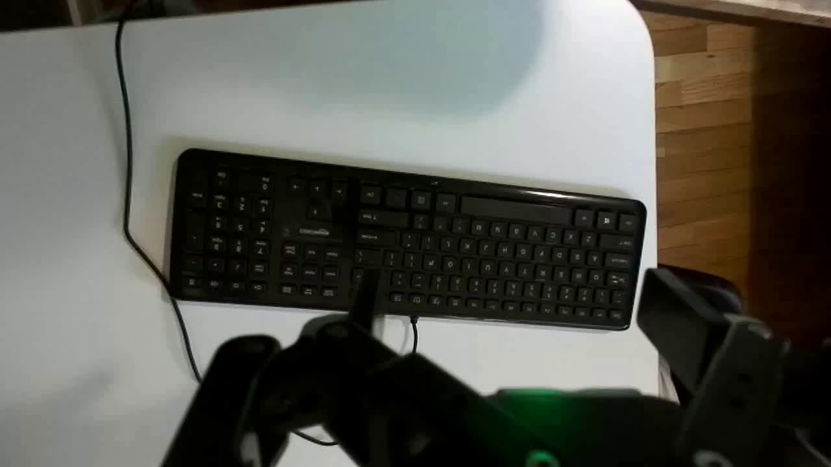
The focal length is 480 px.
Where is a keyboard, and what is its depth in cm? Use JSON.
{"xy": [497, 251], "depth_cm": 46.7}
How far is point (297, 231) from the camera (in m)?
0.438
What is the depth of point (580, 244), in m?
0.480
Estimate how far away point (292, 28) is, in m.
0.421
